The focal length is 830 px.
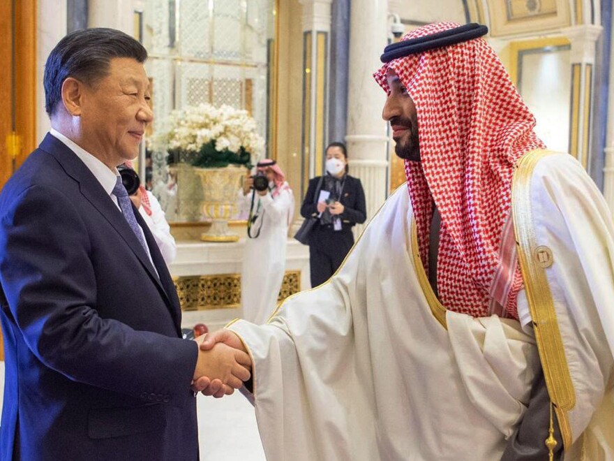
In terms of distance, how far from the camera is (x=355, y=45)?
737cm

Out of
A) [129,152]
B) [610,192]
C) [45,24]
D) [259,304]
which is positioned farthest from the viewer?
[610,192]

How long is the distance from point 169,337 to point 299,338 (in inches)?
19.0

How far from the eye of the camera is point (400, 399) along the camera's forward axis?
2268 mm

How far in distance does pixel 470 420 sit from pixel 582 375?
1.03ft

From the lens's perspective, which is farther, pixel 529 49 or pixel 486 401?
pixel 529 49

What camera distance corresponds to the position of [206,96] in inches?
300

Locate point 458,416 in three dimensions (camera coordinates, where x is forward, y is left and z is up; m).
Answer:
(2.15, -0.39, -0.48)

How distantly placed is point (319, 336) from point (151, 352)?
0.66 meters

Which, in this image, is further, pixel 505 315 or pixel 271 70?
pixel 271 70

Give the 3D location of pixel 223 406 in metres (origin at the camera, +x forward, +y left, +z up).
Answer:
(5.24, 0.53, -1.12)

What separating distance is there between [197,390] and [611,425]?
1.04 meters

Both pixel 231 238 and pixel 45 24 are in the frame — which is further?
pixel 231 238

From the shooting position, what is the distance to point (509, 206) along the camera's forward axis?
2.12 meters

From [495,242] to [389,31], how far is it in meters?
5.96

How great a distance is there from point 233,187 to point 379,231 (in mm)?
4956

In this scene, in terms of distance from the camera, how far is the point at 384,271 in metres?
2.33

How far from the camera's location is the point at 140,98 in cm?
195

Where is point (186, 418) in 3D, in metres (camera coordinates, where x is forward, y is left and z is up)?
(2.01, 0.29, -0.46)

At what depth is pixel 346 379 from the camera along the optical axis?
2.35m

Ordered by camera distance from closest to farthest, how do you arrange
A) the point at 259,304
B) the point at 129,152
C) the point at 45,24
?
the point at 129,152 < the point at 45,24 < the point at 259,304

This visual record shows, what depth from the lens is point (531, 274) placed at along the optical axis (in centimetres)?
205

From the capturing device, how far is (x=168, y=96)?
7.46m
